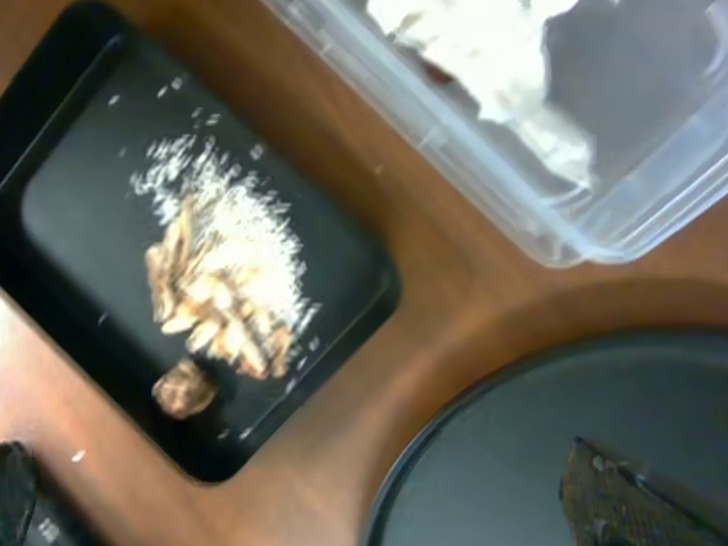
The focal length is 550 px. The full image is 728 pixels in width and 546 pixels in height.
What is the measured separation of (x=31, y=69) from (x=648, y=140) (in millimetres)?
379

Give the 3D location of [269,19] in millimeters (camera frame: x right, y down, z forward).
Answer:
(-61, -163, 345)

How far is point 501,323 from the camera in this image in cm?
35.1

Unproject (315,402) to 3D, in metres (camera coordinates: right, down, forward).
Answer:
(-0.033, 0.086, 0.360)

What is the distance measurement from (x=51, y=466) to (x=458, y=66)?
1.269 ft

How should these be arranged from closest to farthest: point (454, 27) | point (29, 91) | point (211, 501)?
point (454, 27) → point (29, 91) → point (211, 501)

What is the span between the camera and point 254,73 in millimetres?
349

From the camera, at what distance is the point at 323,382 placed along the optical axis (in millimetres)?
348

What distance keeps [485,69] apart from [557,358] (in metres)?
0.175

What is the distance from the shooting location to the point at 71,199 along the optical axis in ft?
1.179

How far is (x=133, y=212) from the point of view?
35.7 cm

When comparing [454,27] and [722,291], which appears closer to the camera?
[454,27]

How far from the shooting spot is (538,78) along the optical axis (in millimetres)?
311

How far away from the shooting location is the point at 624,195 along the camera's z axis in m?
0.340

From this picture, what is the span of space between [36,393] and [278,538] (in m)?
0.203

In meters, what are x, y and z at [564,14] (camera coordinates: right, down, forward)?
(0.116, -0.152, 0.335)

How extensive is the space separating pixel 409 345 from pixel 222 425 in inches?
5.48

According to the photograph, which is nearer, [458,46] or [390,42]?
[458,46]

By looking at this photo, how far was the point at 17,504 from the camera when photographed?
3.27 inches

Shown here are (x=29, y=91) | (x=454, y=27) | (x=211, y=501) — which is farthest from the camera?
(x=211, y=501)

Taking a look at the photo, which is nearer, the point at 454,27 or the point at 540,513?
the point at 454,27

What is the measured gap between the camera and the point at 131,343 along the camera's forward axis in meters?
0.364

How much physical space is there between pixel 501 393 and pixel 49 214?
0.327 metres
